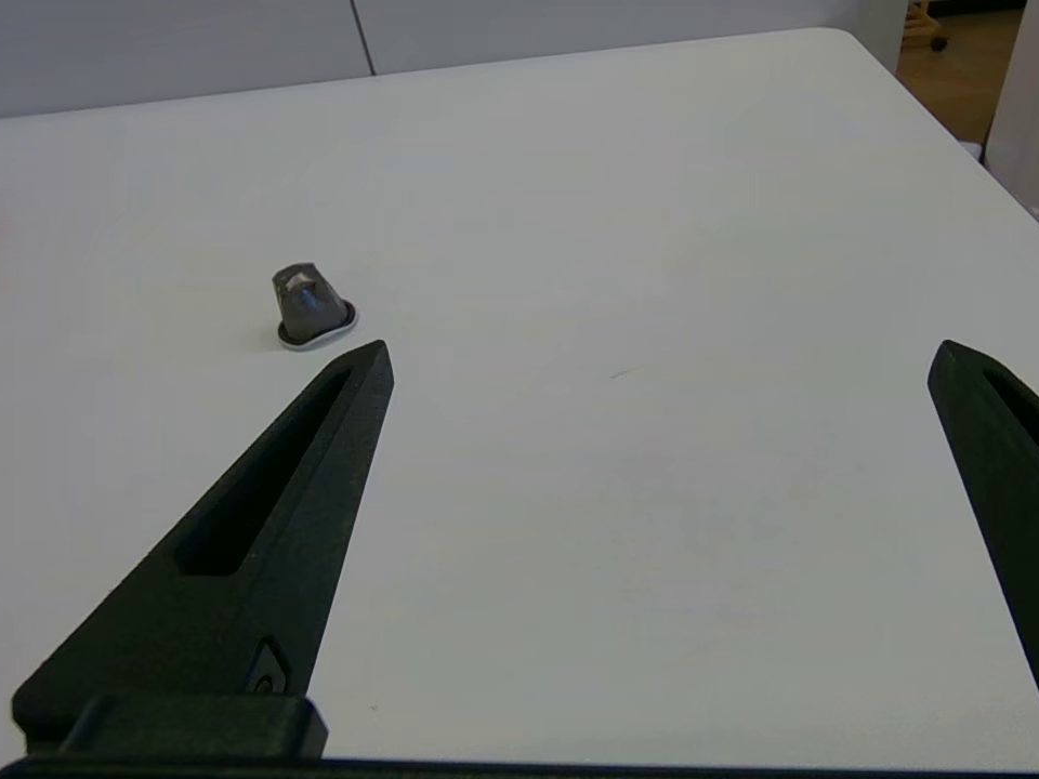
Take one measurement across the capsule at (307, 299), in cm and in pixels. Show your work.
Actual size ≈ 3.1 cm
Endpoints: (293, 265), (323, 338)
Size in pixels = sqrt((323 - 293)^2 + (338 - 265)^2) = 79 px
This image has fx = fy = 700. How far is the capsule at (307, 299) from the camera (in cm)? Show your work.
Depth = focal length * actual size / size in pixels = 700 * 3.1 / 79 = 27.5 cm
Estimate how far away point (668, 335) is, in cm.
27.7
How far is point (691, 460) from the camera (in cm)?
22.6
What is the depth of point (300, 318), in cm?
28.0
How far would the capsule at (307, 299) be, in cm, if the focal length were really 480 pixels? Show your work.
Depth = focal length * actual size / size in pixels = 480 * 3.1 / 79 = 18.8 cm
